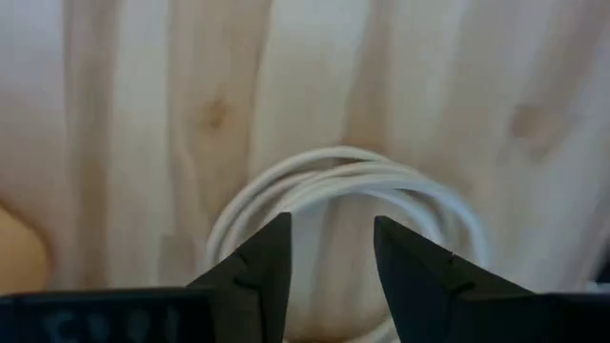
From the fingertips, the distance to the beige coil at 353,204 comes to 6.3 centimeters.
